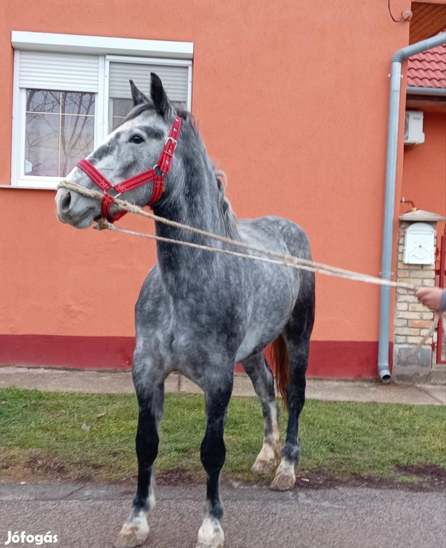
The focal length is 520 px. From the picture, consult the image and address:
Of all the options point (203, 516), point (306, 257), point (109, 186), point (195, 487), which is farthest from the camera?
point (306, 257)

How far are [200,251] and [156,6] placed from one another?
470 cm

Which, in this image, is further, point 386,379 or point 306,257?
point 386,379

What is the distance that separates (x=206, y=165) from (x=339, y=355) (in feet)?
14.2

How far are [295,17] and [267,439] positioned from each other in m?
5.12

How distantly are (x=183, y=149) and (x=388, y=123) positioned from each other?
4481 millimetres

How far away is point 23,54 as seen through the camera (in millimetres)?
6297

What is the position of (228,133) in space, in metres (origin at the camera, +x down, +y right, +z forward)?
(-1.76, 0.07, 6.47)

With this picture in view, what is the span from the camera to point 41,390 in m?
5.43

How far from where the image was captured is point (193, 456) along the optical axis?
4.04 metres

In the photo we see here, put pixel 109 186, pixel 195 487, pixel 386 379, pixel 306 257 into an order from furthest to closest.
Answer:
pixel 386 379, pixel 306 257, pixel 195 487, pixel 109 186

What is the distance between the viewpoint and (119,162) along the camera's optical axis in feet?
8.21

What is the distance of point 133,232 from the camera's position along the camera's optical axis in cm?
271

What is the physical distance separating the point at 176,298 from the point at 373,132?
15.6 feet

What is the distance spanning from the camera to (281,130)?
651 cm

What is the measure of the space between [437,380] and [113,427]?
13.8 ft

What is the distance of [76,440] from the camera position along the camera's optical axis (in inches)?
167

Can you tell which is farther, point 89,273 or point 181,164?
point 89,273

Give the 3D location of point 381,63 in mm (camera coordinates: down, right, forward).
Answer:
(-2658, 2003, 6512)

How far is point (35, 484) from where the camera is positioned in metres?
3.52

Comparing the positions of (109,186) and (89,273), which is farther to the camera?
(89,273)

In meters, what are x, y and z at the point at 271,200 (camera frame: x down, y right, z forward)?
(-0.94, 0.61, 6.56)

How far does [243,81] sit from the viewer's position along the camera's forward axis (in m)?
6.44
